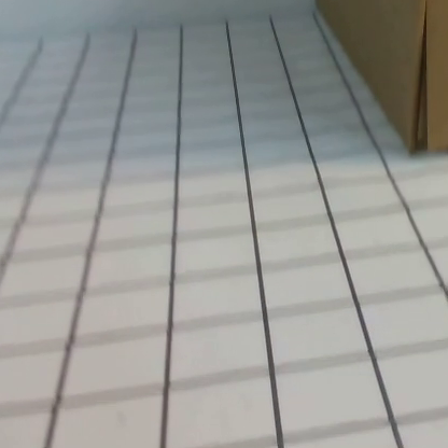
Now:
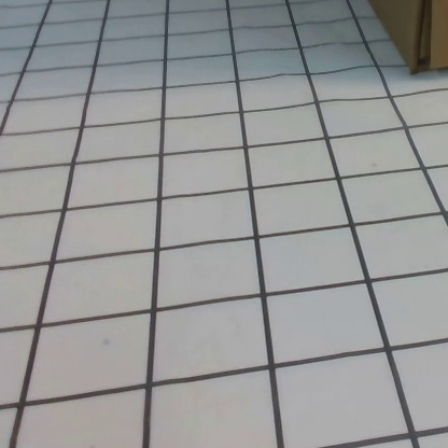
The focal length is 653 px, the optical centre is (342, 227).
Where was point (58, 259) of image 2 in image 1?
[77, 342]
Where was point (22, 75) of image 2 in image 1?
[40, 168]
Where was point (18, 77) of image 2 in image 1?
[37, 169]
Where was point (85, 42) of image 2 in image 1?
[101, 134]
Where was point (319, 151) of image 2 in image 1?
[323, 230]
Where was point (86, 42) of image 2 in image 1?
[102, 134]
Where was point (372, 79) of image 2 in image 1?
[373, 159]
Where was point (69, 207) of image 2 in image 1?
[86, 291]
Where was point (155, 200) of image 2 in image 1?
[168, 282]
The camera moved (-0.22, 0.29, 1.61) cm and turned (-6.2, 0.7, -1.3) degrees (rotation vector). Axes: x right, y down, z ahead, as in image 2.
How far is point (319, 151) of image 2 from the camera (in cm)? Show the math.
Same point in image 1: (323, 230)
Lens distortion: small
Without the rotation = (323, 230) rotated by (6.2, -0.7, 1.3) degrees = (316, 159)
Disparity in y = 159 − 151 = 8 px, too small to triangulate
Estimated depth ≈ 37.5 cm
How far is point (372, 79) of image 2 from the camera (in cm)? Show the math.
Same point in image 1: (373, 159)
Lens distortion: small
Without the rotation = (373, 159) rotated by (6.2, -0.7, 1.3) degrees = (368, 87)
Disparity in y = 87 − 79 = 8 px, too small to triangulate
Estimated depth ≈ 43.4 cm
